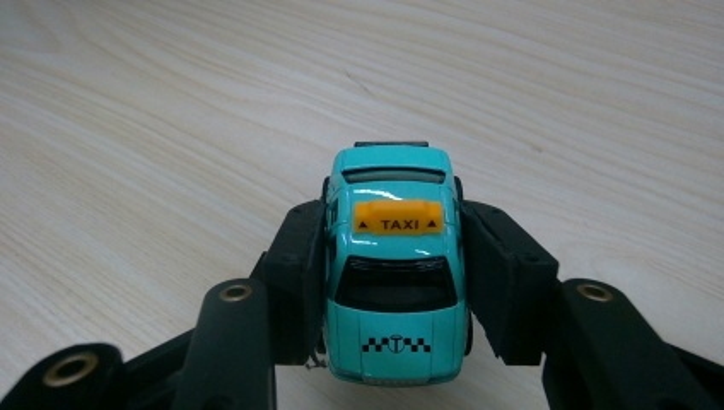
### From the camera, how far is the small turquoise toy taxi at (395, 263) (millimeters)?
80mm.

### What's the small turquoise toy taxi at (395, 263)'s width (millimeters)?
30mm.

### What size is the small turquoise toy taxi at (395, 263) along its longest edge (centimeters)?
5.6cm.

